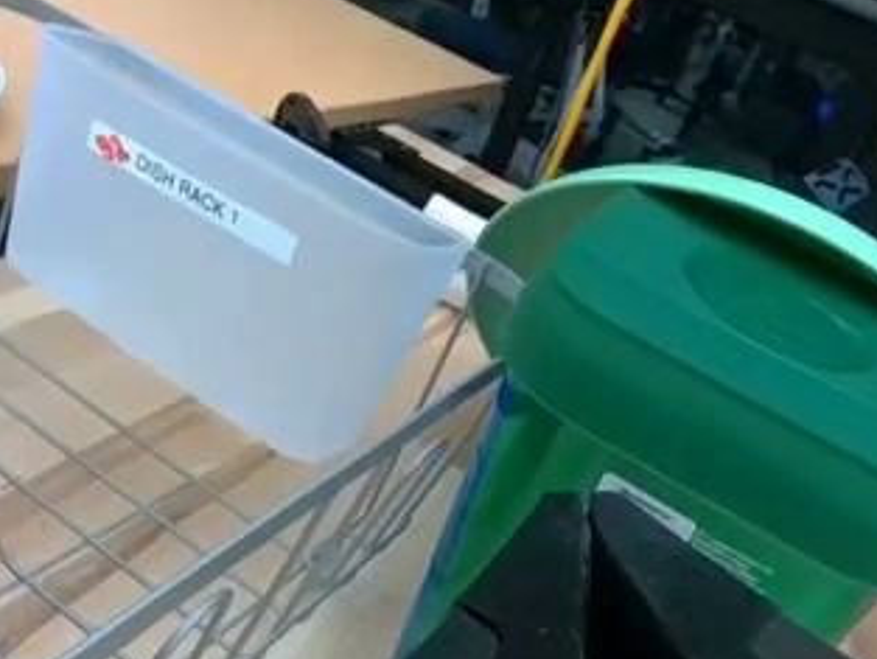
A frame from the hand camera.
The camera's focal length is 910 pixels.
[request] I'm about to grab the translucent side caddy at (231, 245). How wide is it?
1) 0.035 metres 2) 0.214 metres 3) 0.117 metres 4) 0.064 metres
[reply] 3
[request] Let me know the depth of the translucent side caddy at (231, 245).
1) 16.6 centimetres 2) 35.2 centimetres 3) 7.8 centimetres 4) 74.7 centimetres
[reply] 2
